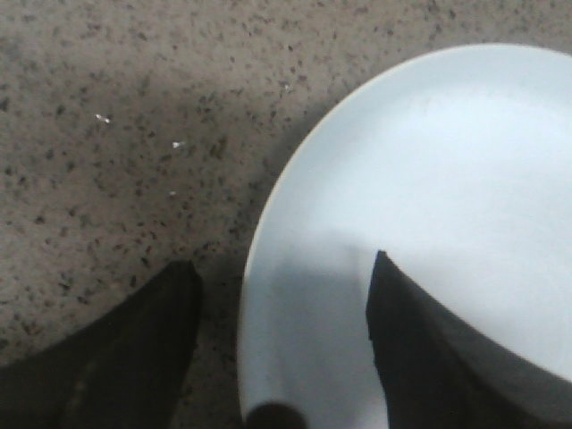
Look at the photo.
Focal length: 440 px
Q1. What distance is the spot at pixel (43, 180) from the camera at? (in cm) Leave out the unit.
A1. 13.5

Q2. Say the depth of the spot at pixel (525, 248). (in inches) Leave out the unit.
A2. 6.2

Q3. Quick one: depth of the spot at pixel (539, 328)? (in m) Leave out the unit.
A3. 0.154

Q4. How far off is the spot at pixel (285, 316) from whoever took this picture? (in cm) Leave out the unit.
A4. 13.2

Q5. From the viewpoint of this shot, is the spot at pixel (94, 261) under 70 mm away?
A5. no

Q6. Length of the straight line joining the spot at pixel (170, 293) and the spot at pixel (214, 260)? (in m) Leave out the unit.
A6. 0.039

